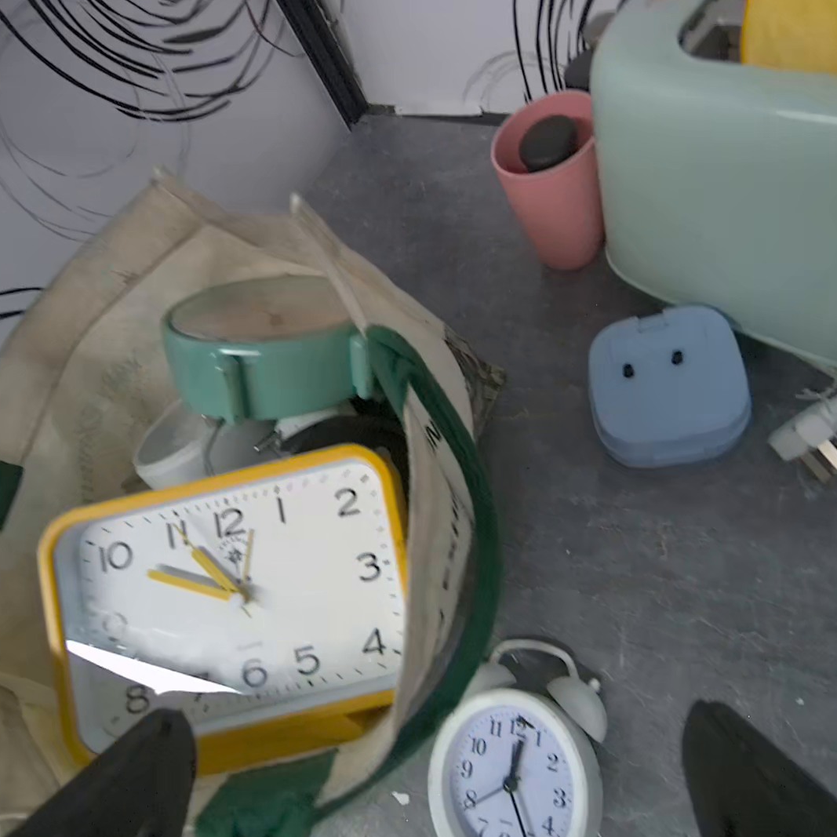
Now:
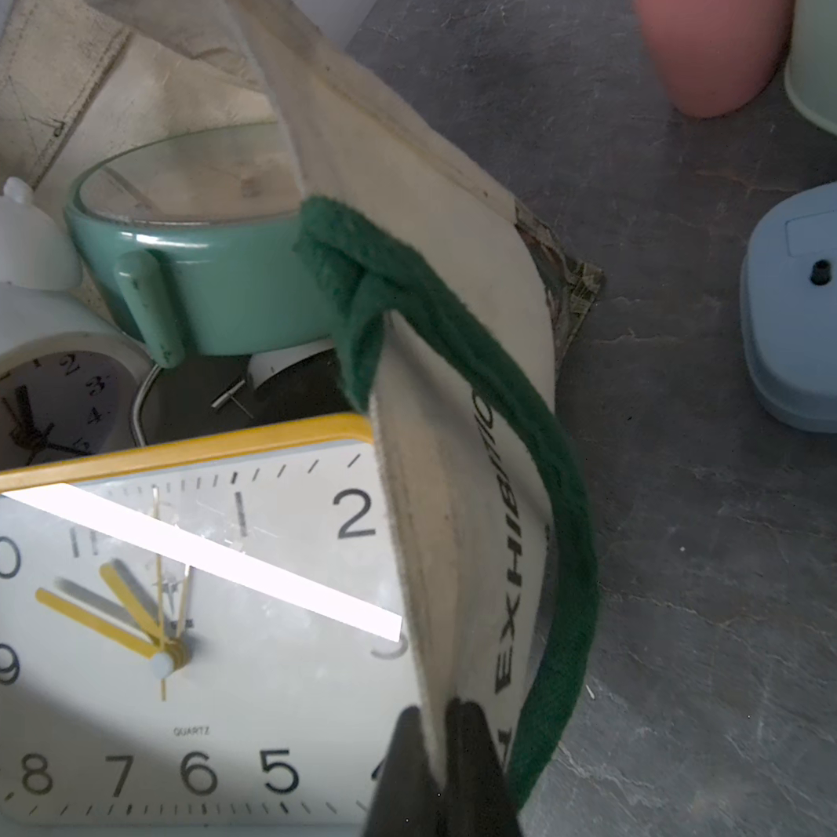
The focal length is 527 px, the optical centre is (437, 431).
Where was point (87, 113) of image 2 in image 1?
[155, 268]
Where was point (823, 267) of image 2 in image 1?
[628, 367]
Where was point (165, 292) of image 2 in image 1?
[239, 380]
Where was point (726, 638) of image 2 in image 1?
[598, 605]
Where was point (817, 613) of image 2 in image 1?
[649, 580]
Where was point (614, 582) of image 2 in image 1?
[525, 580]
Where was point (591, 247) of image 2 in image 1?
[495, 354]
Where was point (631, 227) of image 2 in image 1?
[522, 340]
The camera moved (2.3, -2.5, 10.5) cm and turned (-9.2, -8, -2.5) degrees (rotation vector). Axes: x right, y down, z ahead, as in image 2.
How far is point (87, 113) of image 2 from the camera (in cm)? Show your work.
Match in image 1: (155, 268)
Lens distortion: small, but non-square pixels can throw off triangulation
Depth by eye ~ 21.4 cm
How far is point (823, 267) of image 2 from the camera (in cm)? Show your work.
Match in image 1: (628, 367)
Lens distortion: small, but non-square pixels can throw off triangulation
Depth by eye ~ 20.2 cm
